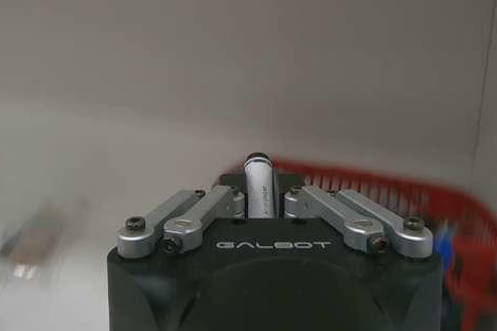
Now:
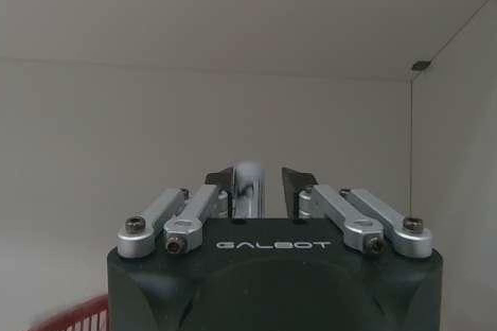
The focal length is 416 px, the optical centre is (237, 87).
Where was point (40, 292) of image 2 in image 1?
[191, 155]
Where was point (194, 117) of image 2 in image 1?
[301, 26]
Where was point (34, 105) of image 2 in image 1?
[168, 18]
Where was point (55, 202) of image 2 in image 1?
[194, 93]
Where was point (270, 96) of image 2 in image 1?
[366, 8]
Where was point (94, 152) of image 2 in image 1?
[221, 55]
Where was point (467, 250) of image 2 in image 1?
out of view
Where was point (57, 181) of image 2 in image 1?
[194, 78]
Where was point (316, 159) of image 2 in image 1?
[403, 61]
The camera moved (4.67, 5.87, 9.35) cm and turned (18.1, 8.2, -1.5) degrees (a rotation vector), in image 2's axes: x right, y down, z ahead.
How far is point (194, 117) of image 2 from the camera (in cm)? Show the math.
Same point in image 1: (301, 26)
Lens distortion: small
Corrected for the turn = (301, 26) rotated by (-18.1, -8.2, 1.5) degrees = (240, 160)
Parallax in x = 240 - 194 = 46 px
Pixels from centre = 240 - 237 = 3 px
Depth = (focal length * move right - pixels from centre * move ahead) / parallax = (416 * 4.67 - 3 * 9.35) / 46 = (1942.72 - 28.05) / 46 = 1914.67 / 46 = 41.6 cm
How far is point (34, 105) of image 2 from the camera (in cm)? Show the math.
Same point in image 1: (168, 18)
Lens distortion: small
Corrected for the turn = (168, 18) rotated by (-18.1, -8.2, 1.5) degrees = (105, 148)
Parallax in x = 105 - 34 = 71 px
Pixels from centre = 105 - 237 = -132 px
Depth = (focal length * move right - pixels from centre * move ahead) / parallax = (416 * 4.67 - (-132) * 9.35) / 71 = (1942.72 - (-1234.2)) / 71 = 3176.92 / 71 = 44.7 cm
